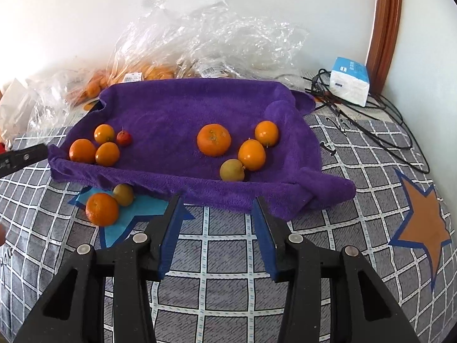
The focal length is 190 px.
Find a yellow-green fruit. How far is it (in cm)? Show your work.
Location: (232, 170)
Edges: (220, 170), (243, 170)
Span in the image = 243 - 220 = 23 px
Real span ~ 2.5 cm
Depth = focal length * real span / span in the image = 190 * 2.5 / 23 = 20.7 cm
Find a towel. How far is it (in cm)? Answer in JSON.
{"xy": [164, 115], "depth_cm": 30.5}
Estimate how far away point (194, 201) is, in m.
0.20
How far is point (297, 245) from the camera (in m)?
0.07
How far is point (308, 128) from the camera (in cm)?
24.1
